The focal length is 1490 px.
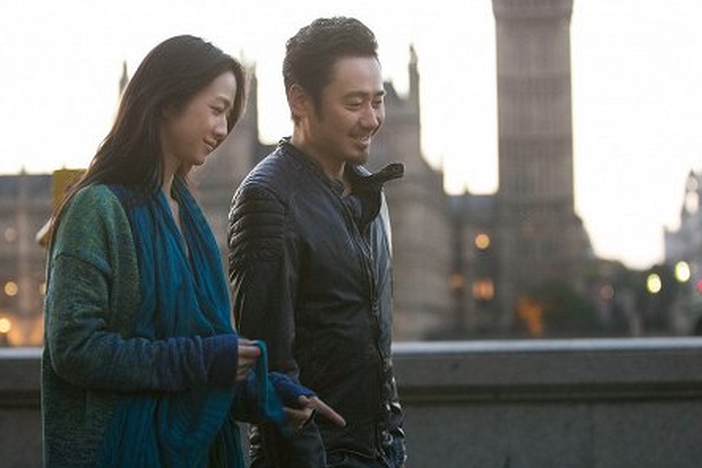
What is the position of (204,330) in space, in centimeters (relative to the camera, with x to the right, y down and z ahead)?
(-34, 22, 341)

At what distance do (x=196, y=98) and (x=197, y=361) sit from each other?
2.10 feet

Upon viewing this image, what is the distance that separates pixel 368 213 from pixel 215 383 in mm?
778

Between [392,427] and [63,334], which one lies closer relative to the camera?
[63,334]

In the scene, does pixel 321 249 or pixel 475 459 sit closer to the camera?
pixel 321 249

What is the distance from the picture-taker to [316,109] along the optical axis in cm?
383

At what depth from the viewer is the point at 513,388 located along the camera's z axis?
6037 millimetres

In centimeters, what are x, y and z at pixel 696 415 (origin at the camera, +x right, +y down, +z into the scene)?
(141, 74, 614)

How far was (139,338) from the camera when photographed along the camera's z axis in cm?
333

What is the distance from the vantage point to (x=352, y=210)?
3880 millimetres

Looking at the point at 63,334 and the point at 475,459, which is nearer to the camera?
the point at 63,334

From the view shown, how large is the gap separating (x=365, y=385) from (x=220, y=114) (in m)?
0.77

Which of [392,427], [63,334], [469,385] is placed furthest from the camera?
[469,385]

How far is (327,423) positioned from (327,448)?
64mm

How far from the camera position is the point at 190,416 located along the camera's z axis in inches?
132

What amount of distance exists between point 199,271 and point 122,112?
428 millimetres

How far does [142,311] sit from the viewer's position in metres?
3.36

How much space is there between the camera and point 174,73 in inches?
138

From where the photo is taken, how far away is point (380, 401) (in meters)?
3.78

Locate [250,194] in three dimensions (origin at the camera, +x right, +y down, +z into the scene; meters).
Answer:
(-0.25, -0.10, 3.70)

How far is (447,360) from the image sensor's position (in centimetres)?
600

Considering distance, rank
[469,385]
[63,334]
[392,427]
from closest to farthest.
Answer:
[63,334] < [392,427] < [469,385]

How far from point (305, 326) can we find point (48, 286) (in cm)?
69
